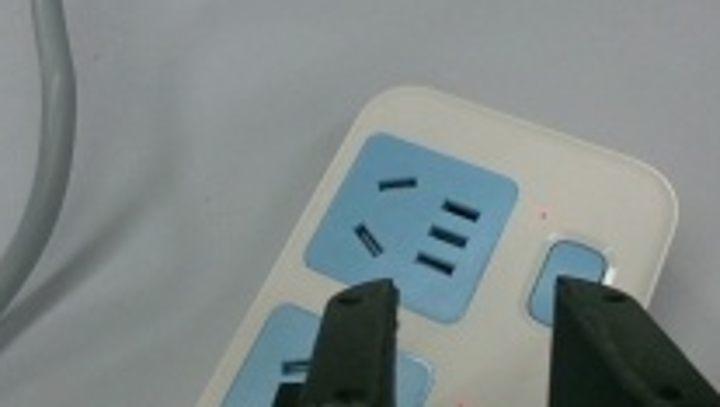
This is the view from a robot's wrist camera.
Find the real distance, not the image one, between point <537, 405> and point <175, 360>.
About 8.6 cm apart.
Quick one: point <600, 314> nearer the lens than point <453, 57>? Return a boolean.
true
distance from camera to point <537, 405>?
13.1 cm or so.
How far does point <57, 346> lie from the point of view of this shot?
Roughly 18.1 cm from the viewpoint.
Tell me by how much point <401, 19> is farther from the camera than point <175, 360>.
Point <401, 19> is 3.9 cm farther back.
point <126, 349> further than 12 cm from cam
Return a boolean.
true
Based on this photo, what's the distance between point <57, 346> and point <600, 314>?
~13.8 cm
